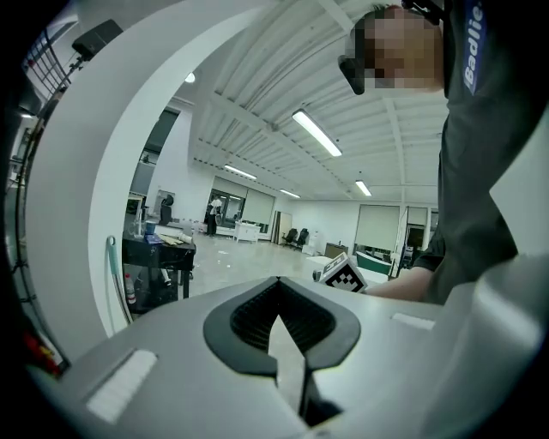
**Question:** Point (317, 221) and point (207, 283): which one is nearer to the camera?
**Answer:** Point (207, 283)

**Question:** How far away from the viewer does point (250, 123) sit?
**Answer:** About 6.3 feet

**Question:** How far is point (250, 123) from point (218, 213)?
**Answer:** About 12.5 feet

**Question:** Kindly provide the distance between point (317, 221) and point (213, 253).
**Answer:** About 13.0 feet

